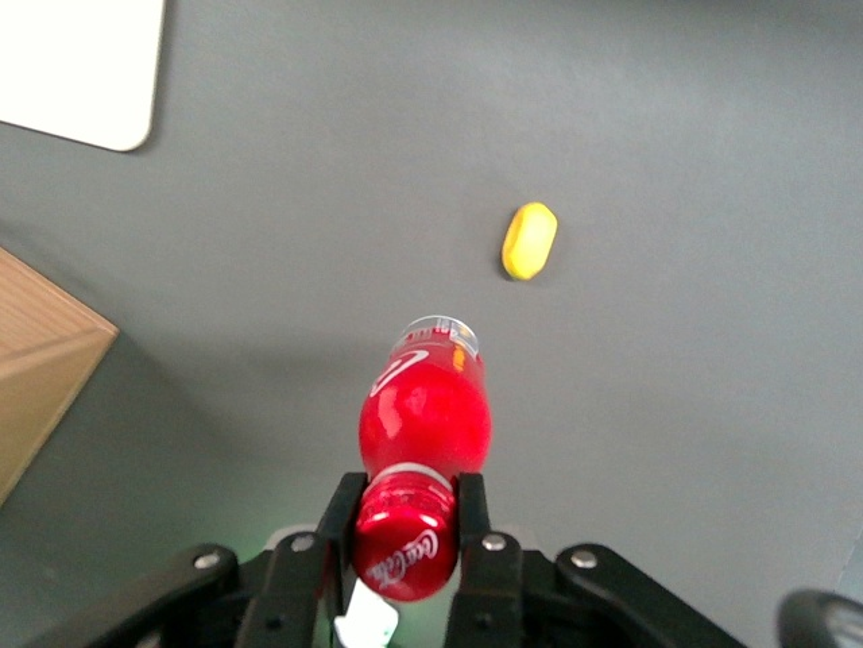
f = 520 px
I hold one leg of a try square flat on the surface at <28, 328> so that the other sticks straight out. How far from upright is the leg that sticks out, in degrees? 89 degrees
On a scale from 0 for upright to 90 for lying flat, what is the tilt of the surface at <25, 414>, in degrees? 0 degrees
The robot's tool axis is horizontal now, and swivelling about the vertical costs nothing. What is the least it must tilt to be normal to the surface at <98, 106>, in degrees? 88 degrees
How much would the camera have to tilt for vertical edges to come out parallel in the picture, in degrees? 77 degrees
